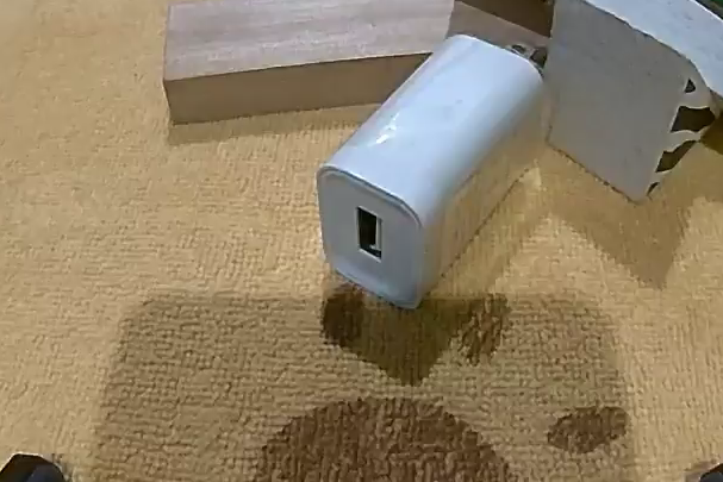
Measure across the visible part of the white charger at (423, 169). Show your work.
True size ≈ 5.2 cm
Edge pixels: (338, 273), (517, 55)
Size in the image = √((517 − 338)² + (273 − 55)²) = 282 px
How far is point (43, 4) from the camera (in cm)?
19.5
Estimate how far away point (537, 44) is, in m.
0.16
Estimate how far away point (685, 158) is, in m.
0.16
